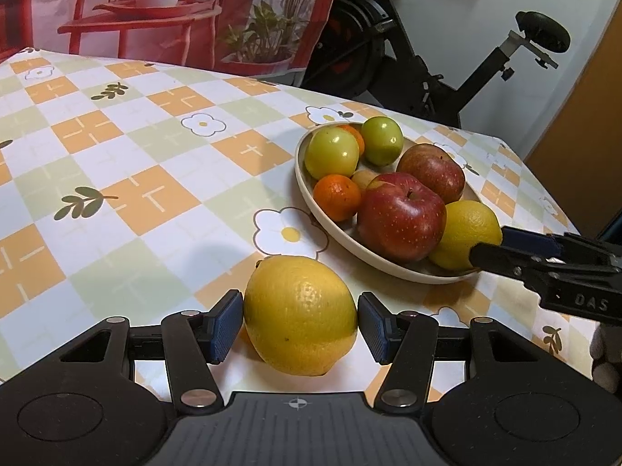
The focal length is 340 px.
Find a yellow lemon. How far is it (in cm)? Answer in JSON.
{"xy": [301, 323], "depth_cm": 13.4}
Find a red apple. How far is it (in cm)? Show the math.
Pixel: (402, 217)
Edge pixels: (364, 191), (435, 246)
Apparent size = √((435 − 364)² + (246 − 191)²) = 90 px
Physical size ≈ 6.0 cm
Depth = focal length × physical size / apparent size = 340 × 6.0 / 90 = 22.7 cm
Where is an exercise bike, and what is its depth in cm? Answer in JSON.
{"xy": [349, 63], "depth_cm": 126.1}
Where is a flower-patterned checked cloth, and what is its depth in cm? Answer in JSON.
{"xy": [101, 188], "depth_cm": 22.0}
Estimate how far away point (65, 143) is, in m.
0.239
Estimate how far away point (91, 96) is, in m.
0.296
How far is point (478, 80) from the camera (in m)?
0.988
